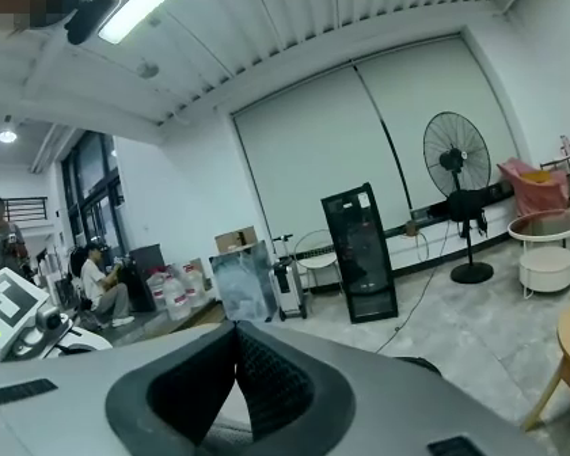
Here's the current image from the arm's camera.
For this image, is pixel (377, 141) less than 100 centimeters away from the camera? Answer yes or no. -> No.
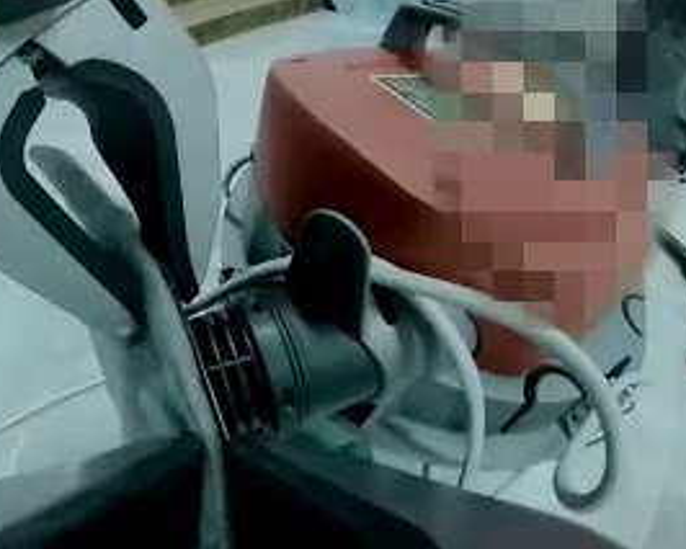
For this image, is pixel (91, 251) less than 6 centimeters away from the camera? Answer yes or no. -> No.
